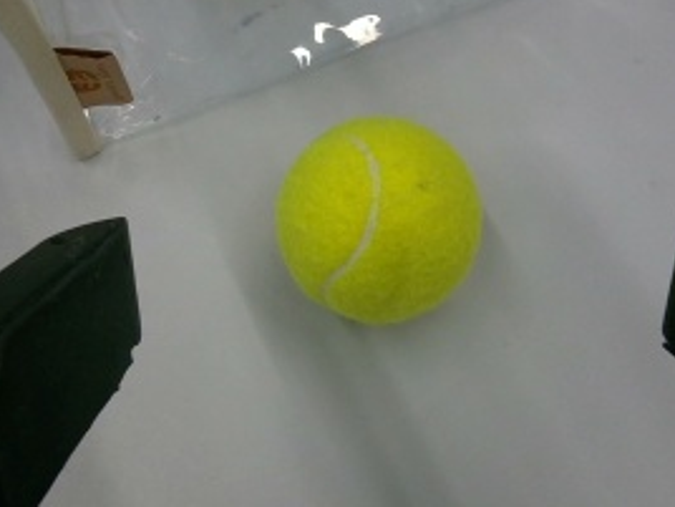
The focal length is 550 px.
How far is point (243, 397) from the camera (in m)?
0.187
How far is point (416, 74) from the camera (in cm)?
24.3
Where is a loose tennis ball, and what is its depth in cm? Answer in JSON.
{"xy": [381, 218], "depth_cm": 14.7}
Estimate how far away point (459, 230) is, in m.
0.155
